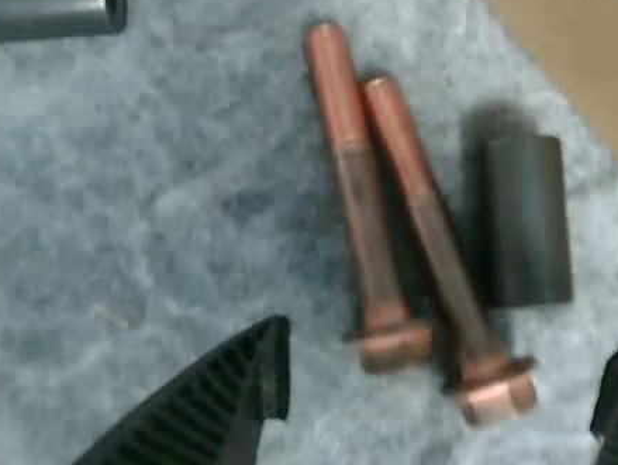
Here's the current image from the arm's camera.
1. Find the depth of the dark sleeve at (522, 221).
[A] 7.5 centimetres
[B] 13.9 centimetres
B
2. Checking: how far is the point at (199, 10) from my camera right now?
[A] 31.7 centimetres
[B] 15.4 centimetres
B
3. Report the depth value at the point at (576, 169).
[A] 28.1 centimetres
[B] 14.9 centimetres
B
